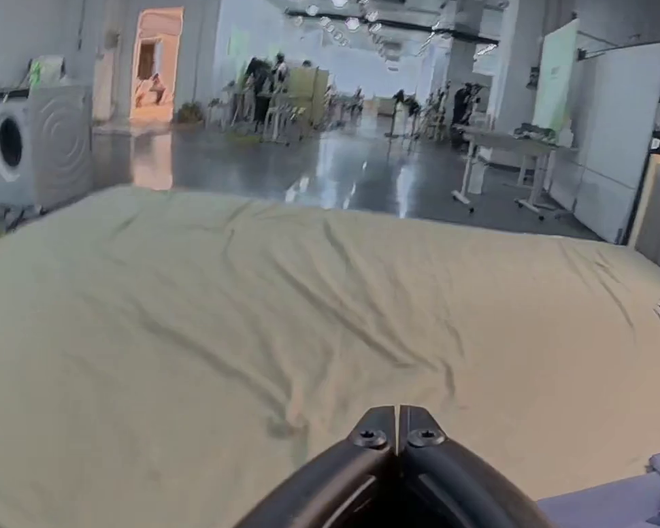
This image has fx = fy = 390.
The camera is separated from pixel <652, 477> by 31.5 cm.
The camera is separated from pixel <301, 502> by 6.7 cm.
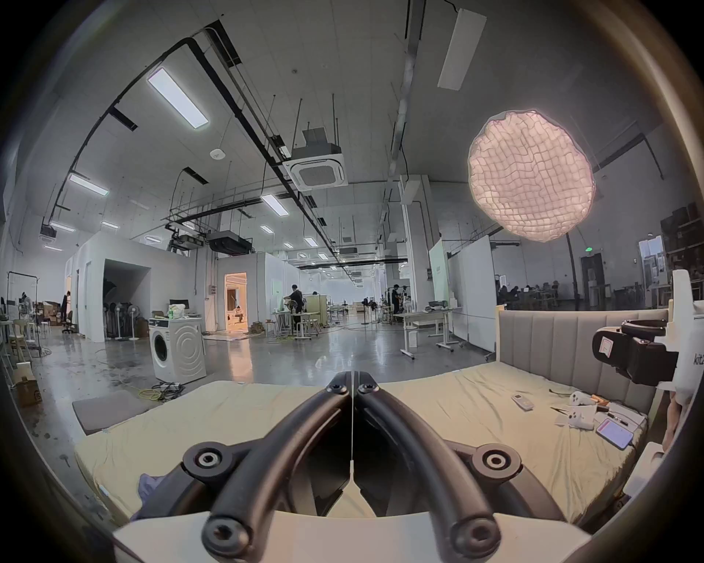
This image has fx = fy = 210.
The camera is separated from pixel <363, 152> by 530.5 cm.
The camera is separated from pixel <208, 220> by 653.4 cm.
